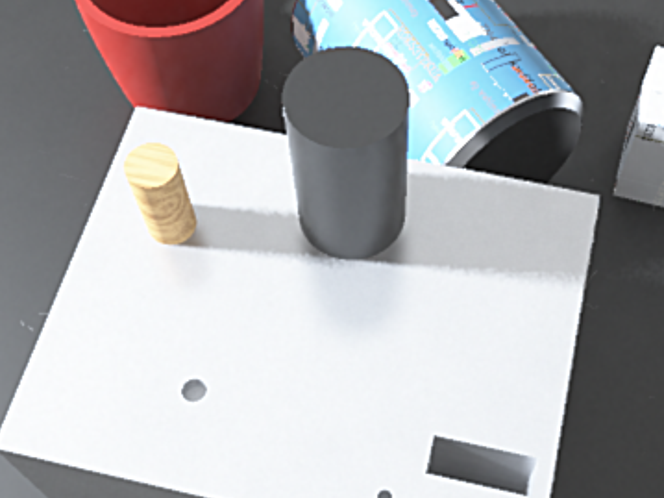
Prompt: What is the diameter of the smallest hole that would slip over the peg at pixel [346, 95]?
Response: 1.4 inches.

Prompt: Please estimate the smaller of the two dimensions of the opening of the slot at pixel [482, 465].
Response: 0.5 inches.

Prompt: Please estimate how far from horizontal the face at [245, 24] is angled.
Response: 87 deg.

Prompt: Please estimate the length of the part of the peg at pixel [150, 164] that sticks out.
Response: 1.3 inches.

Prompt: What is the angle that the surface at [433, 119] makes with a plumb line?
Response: 49 deg.

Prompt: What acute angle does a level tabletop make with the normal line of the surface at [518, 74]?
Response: 75 deg.

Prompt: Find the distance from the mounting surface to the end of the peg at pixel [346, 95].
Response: 2.4 inches.

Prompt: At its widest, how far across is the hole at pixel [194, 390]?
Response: 0.3 inches.

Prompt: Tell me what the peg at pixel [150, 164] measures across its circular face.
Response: 0.6 inches.

